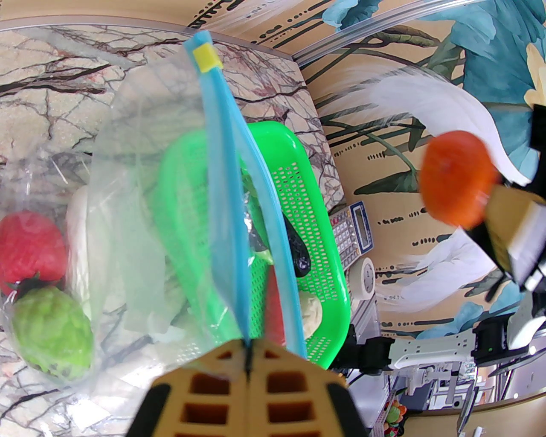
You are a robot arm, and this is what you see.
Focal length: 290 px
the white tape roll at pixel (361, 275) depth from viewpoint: 67.2 centimetres
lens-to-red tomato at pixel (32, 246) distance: 17.4 centimetres
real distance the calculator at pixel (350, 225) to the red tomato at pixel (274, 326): 38.1 centimetres
